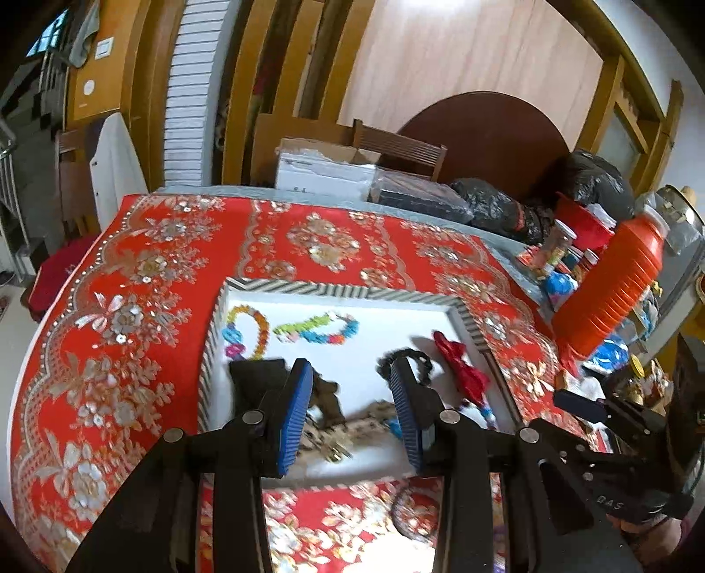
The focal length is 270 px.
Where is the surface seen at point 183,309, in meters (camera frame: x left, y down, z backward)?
(0.208, 0.016, -0.286)

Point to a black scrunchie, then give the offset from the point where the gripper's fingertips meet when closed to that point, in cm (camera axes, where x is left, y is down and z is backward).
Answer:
(425, 359), offset (-9.1, 4.4, -19.1)

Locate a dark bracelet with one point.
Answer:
(410, 516)

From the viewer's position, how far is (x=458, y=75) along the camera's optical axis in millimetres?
842

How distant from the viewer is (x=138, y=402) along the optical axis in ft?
0.621

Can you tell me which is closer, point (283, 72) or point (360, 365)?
point (360, 365)

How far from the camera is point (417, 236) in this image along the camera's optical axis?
23.09 inches

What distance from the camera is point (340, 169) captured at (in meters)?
0.647

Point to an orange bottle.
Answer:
(613, 291)

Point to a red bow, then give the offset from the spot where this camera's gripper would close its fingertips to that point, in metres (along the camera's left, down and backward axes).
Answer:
(461, 364), offset (-0.133, 0.049, -0.178)

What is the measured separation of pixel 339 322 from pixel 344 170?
475mm

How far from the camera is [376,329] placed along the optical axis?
34.6cm

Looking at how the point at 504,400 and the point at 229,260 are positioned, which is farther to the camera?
the point at 229,260

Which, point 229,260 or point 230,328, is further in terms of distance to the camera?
point 229,260

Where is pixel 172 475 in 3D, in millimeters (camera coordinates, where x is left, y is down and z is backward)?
(48, 47, -48)

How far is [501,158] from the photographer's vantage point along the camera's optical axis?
1.066 metres

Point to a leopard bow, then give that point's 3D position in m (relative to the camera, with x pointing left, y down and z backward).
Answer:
(353,430), at (0.000, 0.120, -0.222)

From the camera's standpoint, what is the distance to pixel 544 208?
1041 mm

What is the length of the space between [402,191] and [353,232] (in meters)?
0.296

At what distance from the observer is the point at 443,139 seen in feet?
3.353

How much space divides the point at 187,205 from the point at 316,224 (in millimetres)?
270

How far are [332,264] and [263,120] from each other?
754 millimetres
